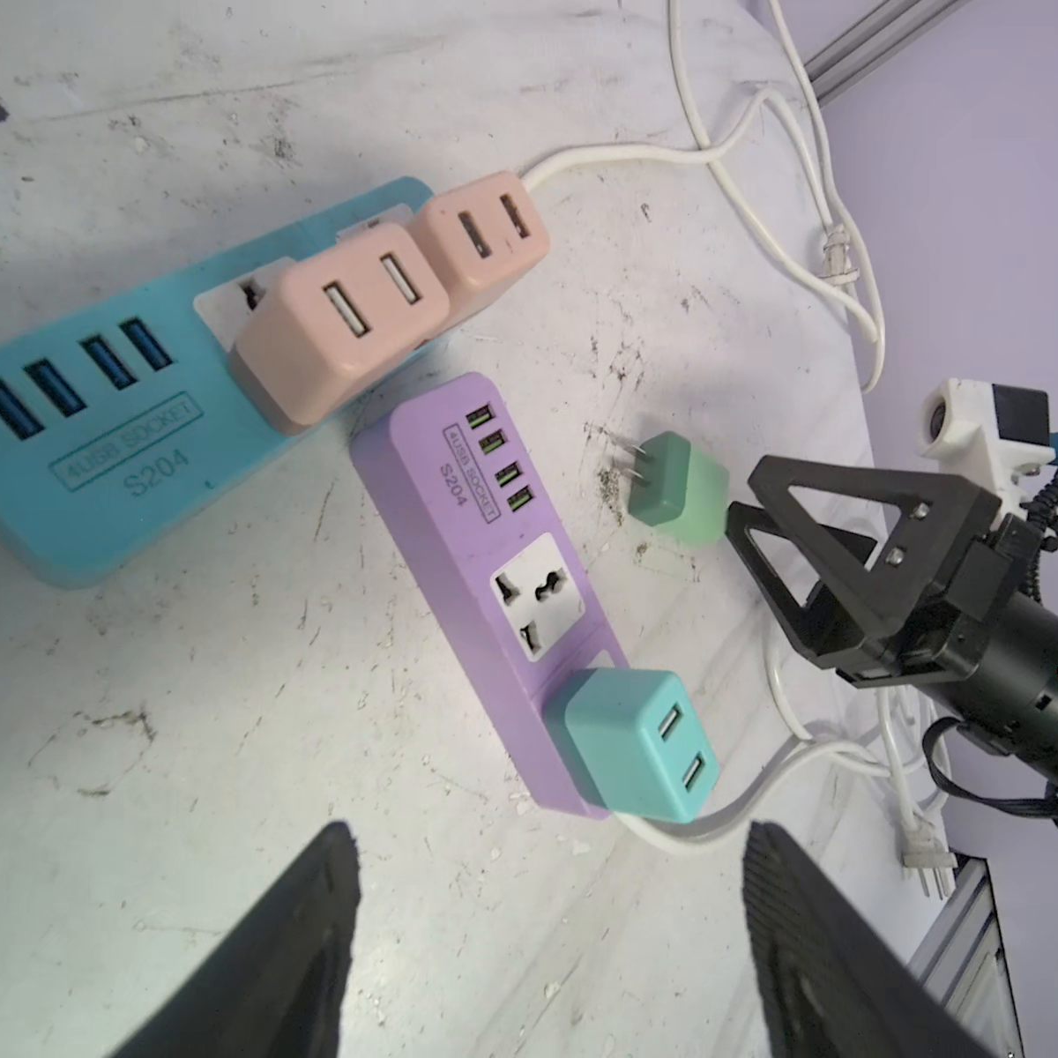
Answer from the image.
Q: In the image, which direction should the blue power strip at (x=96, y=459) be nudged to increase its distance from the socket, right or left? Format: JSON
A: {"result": "left"}
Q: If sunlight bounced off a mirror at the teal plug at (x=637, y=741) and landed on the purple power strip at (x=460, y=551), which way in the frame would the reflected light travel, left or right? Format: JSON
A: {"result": "left"}
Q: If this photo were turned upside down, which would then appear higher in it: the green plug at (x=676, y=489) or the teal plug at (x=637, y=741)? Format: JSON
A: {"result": "the teal plug"}
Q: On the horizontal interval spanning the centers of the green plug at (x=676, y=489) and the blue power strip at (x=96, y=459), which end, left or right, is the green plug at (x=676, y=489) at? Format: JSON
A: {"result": "right"}
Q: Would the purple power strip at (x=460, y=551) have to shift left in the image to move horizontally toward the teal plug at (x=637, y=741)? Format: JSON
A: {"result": "no"}
